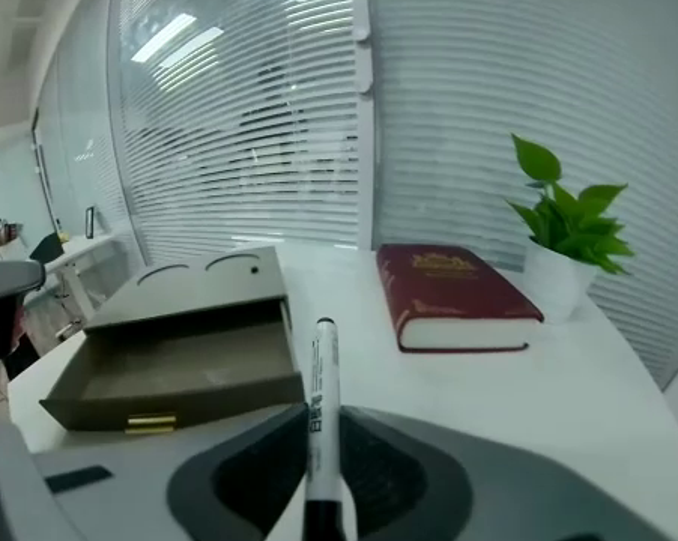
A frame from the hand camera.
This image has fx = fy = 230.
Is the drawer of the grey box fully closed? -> No, it's open.
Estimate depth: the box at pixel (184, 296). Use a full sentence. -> The depth of the box at pixel (184, 296) is 230 millimeters.
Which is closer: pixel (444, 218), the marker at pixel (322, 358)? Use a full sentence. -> Between the marker at pixel (322, 358) and pixel (444, 218), the nearer to the camera turns out to be the marker at pixel (322, 358).
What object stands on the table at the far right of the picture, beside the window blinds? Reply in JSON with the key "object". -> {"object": "potted plant"}
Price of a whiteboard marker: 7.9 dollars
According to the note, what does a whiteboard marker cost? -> 7.9 dollars
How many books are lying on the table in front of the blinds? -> There is one book on the table.
